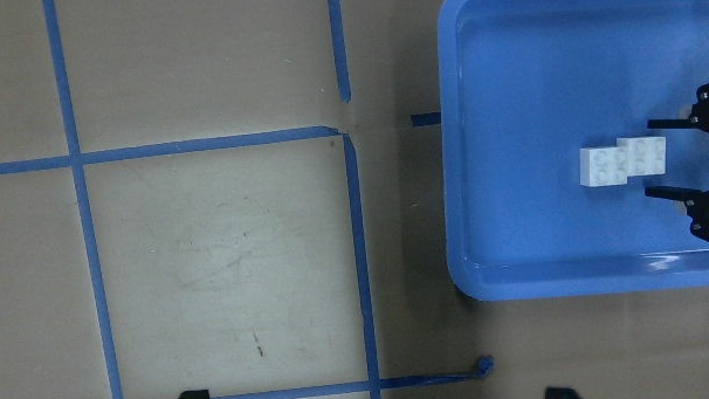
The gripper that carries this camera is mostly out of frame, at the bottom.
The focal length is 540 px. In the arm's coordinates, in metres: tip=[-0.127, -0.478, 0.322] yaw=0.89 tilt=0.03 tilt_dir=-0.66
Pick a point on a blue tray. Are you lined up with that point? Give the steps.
Blue tray: pixel (559, 62)
Spot straight below the gripper: (351, 213)
Error right in the image: about 0.181 m
Error up in the image: about 0.130 m
Image right, in the arm's axes = (cos(yaw), sin(yaw)) = (cos(0.89), sin(0.89)) = (0.629, 0.777)
Image up, in the arm's axes = (-sin(yaw), cos(yaw)) = (-0.777, 0.629)
Move = error right * image right + error up * image up = 0.181 * (0.629, 0.777) + 0.130 * (-0.777, 0.629) = (0.013, 0.222) m
Target = tip + move = (-0.127, -0.478) + (0.013, 0.222) = (-0.114, -0.256) m
Distance to move = sqrt(0.013^2 + 0.222^2) = 0.222 m
Lined up (within 0.02 m)? 0.222 >= 0.02, so no
